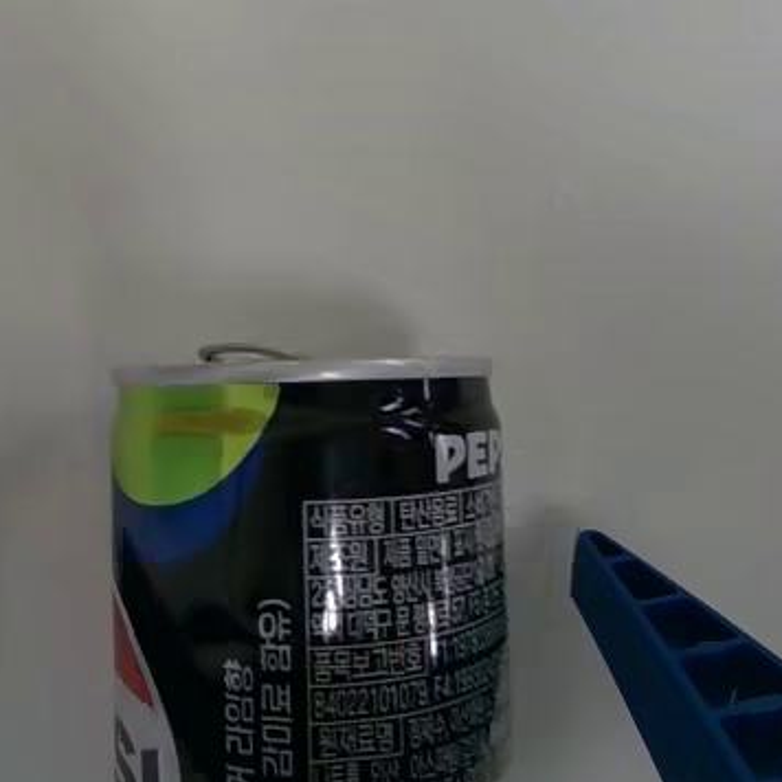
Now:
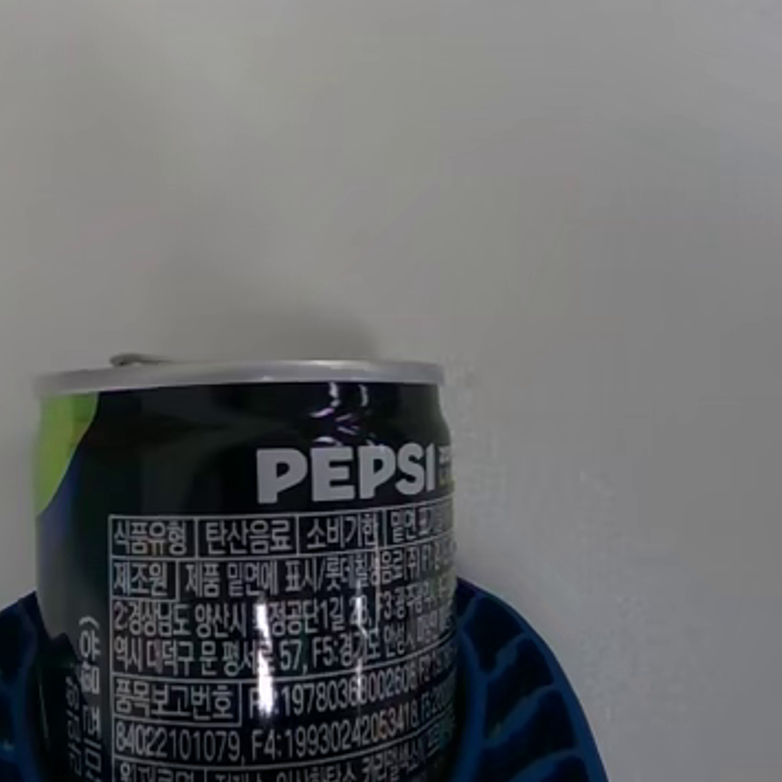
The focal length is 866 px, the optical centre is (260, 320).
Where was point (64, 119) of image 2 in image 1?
[81, 148]
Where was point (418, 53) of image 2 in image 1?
[438, 111]
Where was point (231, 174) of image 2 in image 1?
[246, 219]
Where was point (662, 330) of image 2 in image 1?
[645, 405]
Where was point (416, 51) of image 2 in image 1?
[437, 109]
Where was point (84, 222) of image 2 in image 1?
[96, 256]
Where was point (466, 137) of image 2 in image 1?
[478, 200]
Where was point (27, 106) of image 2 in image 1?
[43, 130]
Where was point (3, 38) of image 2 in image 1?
[21, 56]
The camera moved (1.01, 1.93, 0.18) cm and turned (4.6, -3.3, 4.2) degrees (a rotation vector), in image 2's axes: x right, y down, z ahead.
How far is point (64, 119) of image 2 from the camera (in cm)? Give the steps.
Same point in image 1: (81, 148)
Lens distortion: small
Corrected for the turn = (81, 148) rotated by (-4.6, 3.3, -4.2) degrees = (125, 232)
Parallax in y = 232 − 119 = 113 px
Pixels from centre = 232 − 320 = -88 px
Depth = (focal length × move down − pixels from centre × move ahead) ÷ parallax = (866 × 1.93 − (-88) × 0.18) ÷ 113 = (1671.38 − (-15.84)) ÷ 113 = 1687.22 ÷ 113 = 14.9 cm
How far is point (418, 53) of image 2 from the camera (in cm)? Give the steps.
Same point in image 1: (438, 111)
Lens distortion: small
Corrected for the turn = (438, 111) rotated by (-4.6, 3.3, -4.2) degrees = (474, 167)
Parallax in y = 167 − 53 = 114 px
Pixels from centre = 167 − 320 = -153 px
Depth = (focal length × move down − pixels from centre × move ahead) ÷ parallax = (866 × 1.93 − (-153) × 0.18) ÷ 114 = (1671.38 − (-27.54)) ÷ 114 = 1698.92 ÷ 114 = 14.9 cm
